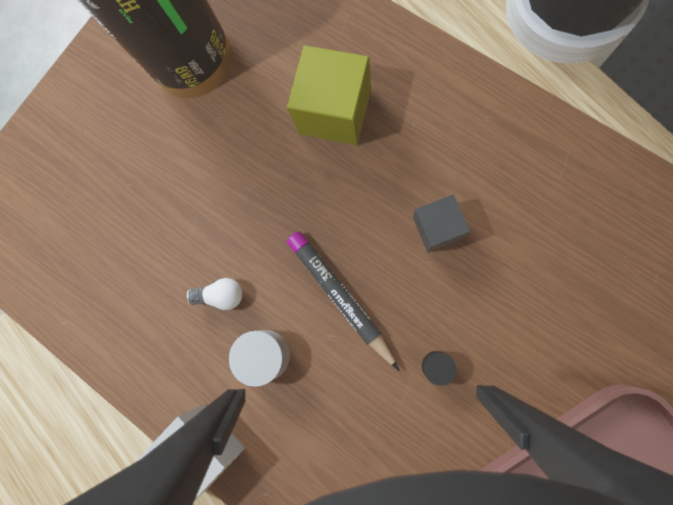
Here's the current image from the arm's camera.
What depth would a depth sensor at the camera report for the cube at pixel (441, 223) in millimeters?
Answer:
290
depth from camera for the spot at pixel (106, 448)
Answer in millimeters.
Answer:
321
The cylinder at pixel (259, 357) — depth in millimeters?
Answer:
291
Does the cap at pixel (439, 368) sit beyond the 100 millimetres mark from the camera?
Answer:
Yes.
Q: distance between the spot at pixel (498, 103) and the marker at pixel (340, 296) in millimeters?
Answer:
178
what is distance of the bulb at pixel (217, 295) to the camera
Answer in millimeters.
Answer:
304
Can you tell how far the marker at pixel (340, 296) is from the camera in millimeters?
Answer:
304
